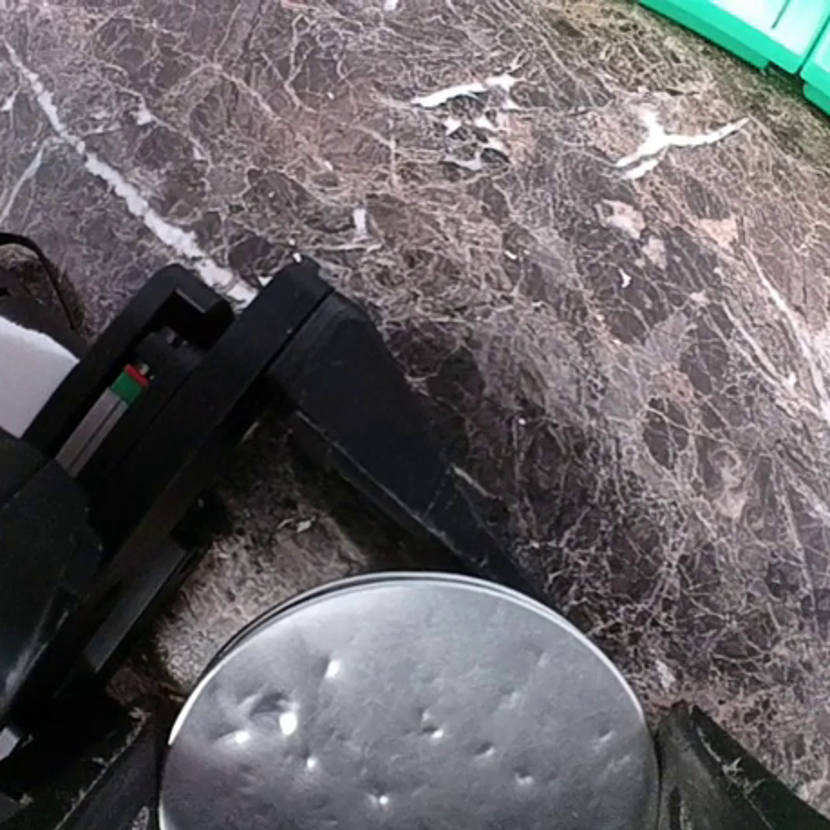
From this vantage point, how far off is the round grey lid seen at (398,722)? A rough figure will do. Reply in plain English.

The distance from the camera to the round grey lid seen at (398,722) is 8 centimeters.

